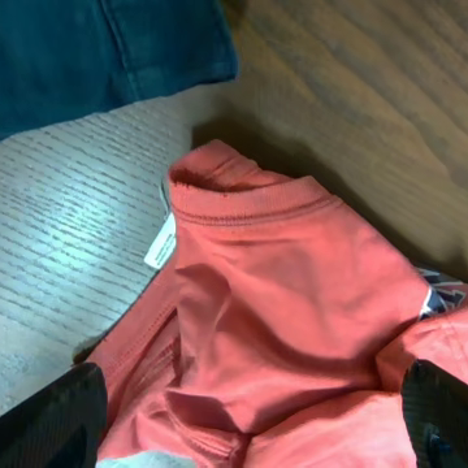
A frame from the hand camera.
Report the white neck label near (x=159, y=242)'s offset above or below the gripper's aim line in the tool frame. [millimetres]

Go 28mm down.

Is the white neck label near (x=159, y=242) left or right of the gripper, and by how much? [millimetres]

That's 50mm to the left.

